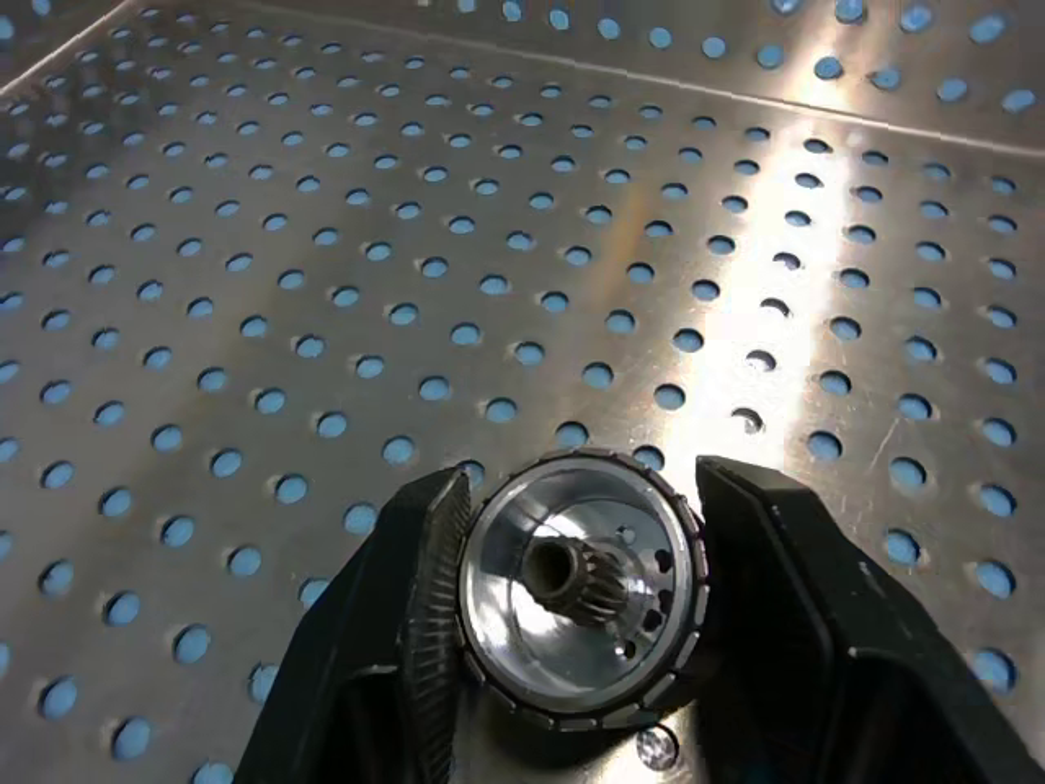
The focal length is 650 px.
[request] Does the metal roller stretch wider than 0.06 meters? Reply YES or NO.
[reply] NO.
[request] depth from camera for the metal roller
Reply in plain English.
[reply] 0.088 meters or so.
